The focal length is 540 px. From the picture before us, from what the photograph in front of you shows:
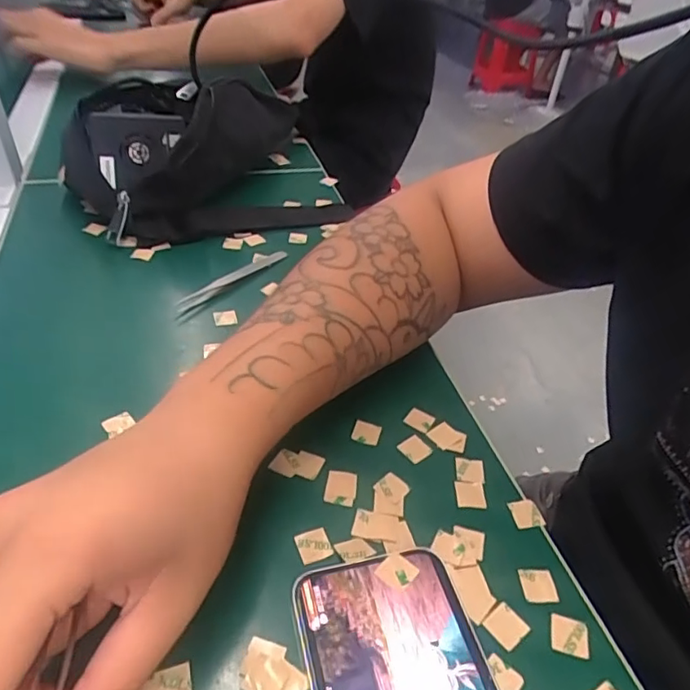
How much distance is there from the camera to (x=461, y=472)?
298 mm

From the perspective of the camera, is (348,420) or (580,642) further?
(348,420)

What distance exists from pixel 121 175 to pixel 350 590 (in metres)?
0.38

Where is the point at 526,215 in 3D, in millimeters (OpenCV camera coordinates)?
(106, -76, 318)

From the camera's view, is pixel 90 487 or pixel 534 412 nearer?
pixel 90 487

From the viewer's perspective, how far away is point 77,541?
161 mm

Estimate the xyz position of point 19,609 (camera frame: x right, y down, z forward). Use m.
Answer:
(-0.090, 0.073, 0.150)

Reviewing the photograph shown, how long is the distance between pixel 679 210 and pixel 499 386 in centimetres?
123.4

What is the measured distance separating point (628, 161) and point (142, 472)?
0.855 feet

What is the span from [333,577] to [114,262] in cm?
32.1

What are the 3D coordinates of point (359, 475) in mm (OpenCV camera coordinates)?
(8, 70, 292)

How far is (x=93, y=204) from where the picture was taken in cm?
46.7

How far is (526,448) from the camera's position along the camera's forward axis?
1.30 meters

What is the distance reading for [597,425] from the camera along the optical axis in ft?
4.34

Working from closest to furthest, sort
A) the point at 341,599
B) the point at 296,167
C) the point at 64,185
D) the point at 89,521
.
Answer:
the point at 89,521 → the point at 341,599 → the point at 64,185 → the point at 296,167

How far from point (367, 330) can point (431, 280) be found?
0.06 m

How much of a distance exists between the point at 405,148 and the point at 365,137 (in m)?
0.16

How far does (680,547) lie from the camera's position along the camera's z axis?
10.27 inches

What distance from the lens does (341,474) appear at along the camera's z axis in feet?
0.95

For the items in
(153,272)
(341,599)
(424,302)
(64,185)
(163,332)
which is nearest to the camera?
(341,599)

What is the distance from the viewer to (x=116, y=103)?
0.52m

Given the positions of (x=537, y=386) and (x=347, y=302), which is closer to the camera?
(x=347, y=302)

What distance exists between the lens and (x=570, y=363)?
5.166 feet
